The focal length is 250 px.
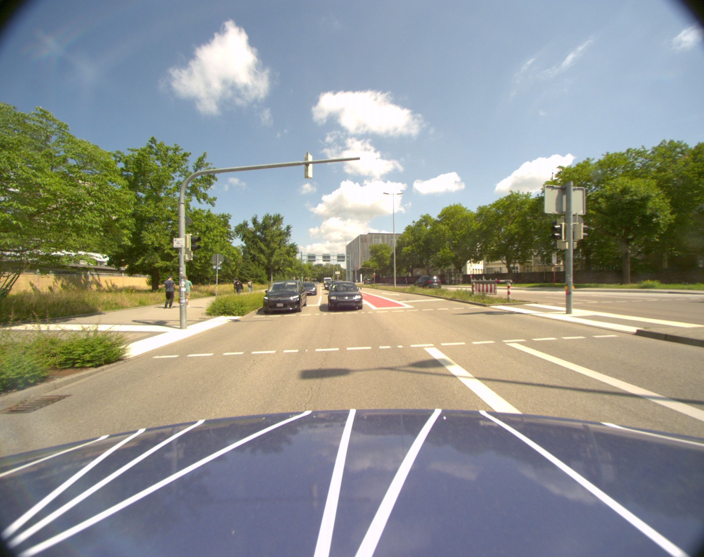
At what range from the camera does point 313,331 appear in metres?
8.35

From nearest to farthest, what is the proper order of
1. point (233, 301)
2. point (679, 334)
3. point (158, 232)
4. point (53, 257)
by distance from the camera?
point (679, 334), point (233, 301), point (53, 257), point (158, 232)

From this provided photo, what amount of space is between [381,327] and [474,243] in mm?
44796

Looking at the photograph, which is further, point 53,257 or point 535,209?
point 535,209

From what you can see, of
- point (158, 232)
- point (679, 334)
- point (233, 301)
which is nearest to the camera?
point (679, 334)

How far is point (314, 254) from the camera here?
2216 inches

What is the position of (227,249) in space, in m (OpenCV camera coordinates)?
(-11.36, -2.58, 23.25)

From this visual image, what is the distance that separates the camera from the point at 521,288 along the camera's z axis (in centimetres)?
2840

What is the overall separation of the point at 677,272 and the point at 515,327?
44129 millimetres

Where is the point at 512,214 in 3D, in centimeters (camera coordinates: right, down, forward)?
(2968, -1176, 4665)

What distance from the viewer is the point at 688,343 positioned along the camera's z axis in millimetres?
5000

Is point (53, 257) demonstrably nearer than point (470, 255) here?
Yes

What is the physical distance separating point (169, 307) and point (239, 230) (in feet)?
169

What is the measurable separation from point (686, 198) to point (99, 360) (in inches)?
2265

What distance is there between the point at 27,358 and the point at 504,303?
15245 mm

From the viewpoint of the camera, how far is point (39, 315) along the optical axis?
10.2m

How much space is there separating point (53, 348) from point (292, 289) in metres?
9.74

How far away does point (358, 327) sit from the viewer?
860 centimetres

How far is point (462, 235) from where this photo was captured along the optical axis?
5281 cm

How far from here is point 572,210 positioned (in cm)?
863

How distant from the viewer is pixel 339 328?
8.63 meters

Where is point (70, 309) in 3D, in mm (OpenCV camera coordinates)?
(-12326, 1386, 11101)

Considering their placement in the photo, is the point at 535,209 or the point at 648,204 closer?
the point at 648,204
